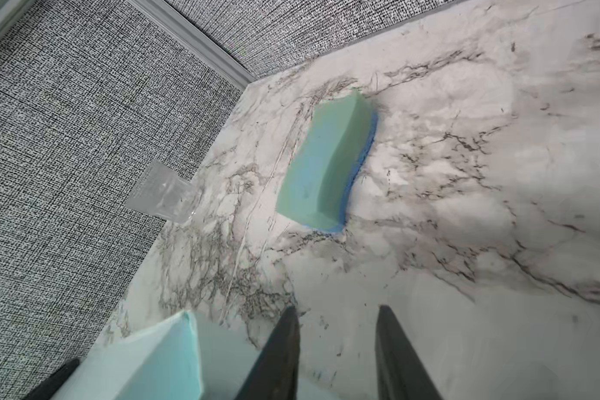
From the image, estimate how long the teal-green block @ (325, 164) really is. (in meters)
It measures roughly 0.114 meters.
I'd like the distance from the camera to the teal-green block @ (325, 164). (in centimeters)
Around 22.9 centimeters.
